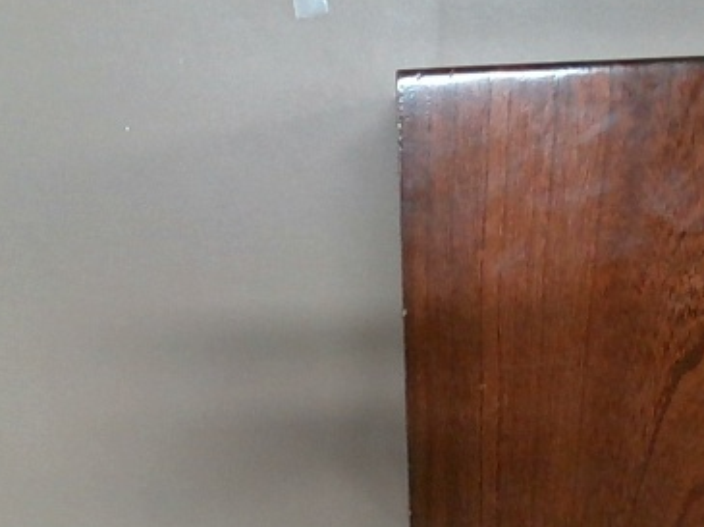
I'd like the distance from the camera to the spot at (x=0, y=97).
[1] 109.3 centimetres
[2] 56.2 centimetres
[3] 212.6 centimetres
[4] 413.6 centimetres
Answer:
2
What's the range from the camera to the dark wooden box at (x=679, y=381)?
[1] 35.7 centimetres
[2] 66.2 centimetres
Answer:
1
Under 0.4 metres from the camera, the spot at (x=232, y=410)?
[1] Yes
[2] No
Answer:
2
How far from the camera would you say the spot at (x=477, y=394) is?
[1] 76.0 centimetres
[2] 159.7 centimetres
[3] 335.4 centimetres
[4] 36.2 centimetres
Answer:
4
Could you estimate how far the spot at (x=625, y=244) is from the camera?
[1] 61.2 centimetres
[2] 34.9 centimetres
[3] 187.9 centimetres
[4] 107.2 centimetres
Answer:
2
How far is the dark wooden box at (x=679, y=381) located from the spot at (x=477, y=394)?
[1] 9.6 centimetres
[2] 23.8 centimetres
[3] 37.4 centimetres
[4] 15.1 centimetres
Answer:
1
